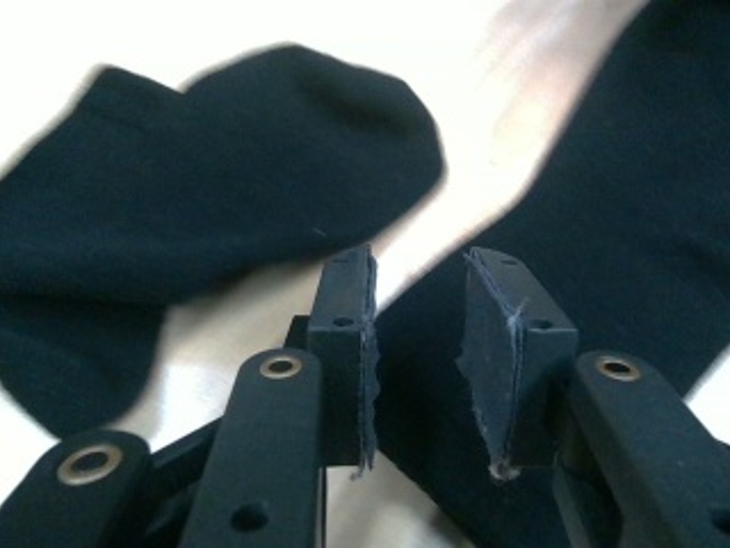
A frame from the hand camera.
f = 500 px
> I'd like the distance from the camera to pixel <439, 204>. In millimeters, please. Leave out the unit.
167
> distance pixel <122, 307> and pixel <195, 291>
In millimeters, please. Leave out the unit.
20
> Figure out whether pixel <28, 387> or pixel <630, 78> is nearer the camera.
pixel <28, 387>
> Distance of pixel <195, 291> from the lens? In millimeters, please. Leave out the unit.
137
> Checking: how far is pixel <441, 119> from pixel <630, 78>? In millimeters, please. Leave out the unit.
85
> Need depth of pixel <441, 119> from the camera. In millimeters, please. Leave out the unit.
190
